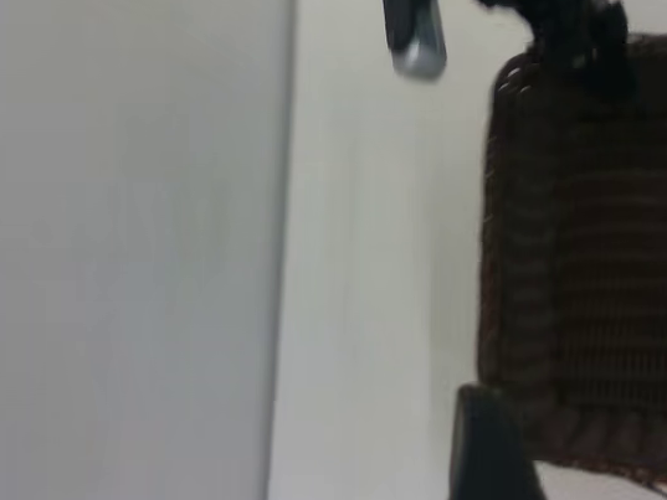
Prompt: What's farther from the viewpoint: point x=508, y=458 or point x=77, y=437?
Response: Point x=77, y=437

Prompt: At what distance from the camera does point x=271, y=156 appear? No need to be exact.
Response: About 73 centimeters

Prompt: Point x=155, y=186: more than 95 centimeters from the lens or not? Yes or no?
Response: No

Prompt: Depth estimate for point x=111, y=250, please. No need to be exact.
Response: About 56 centimeters

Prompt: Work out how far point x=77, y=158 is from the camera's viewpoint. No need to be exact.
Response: About 54 centimeters

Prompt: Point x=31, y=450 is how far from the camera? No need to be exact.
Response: About 50 centimeters

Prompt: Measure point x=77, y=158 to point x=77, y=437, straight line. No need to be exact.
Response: About 20 centimeters

